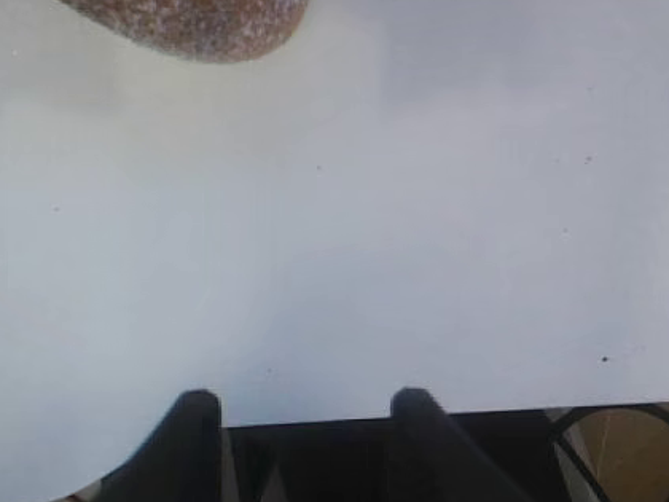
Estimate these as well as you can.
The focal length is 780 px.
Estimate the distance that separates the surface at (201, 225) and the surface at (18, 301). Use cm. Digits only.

5.8

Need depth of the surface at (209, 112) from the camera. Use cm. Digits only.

21.8

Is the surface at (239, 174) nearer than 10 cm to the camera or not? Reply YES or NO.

NO

